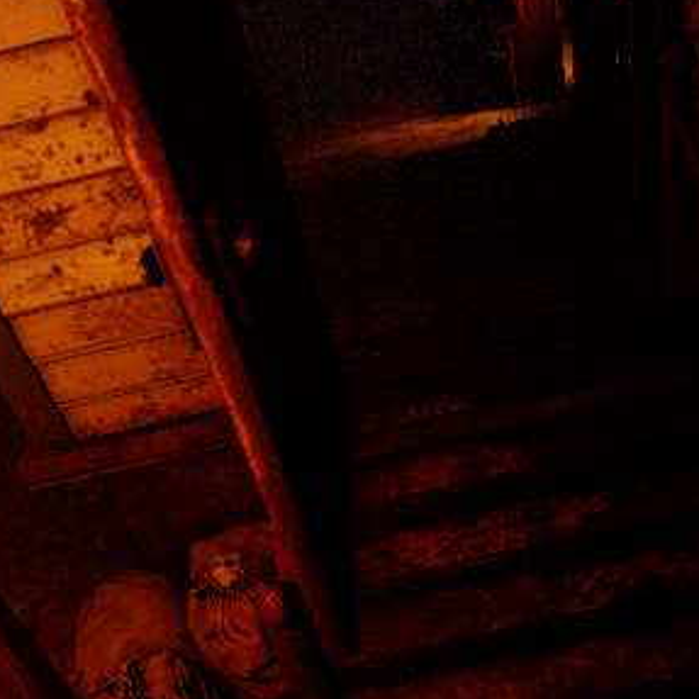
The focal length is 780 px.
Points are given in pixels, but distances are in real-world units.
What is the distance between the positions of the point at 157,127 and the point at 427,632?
1907 mm

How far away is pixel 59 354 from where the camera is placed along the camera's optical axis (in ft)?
11.4

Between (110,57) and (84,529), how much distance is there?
3914 mm

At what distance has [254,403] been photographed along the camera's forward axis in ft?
5.76

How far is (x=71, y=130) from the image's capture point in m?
3.16

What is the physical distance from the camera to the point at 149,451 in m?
3.57

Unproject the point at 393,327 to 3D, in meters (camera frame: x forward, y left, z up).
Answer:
(4.01, -0.23, 0.08)

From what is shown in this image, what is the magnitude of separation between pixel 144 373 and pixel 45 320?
43cm

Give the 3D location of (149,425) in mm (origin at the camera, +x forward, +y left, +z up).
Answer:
(3616, 878, -372)

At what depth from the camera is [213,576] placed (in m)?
3.04

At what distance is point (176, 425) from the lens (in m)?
3.55

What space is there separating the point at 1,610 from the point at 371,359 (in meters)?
1.87

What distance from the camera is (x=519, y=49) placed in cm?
787

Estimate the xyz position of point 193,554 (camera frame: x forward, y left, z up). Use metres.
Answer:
(3.69, 0.73, -0.99)

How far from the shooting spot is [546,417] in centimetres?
311

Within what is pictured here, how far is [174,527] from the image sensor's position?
3.99 m

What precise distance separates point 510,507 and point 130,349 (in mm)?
1738
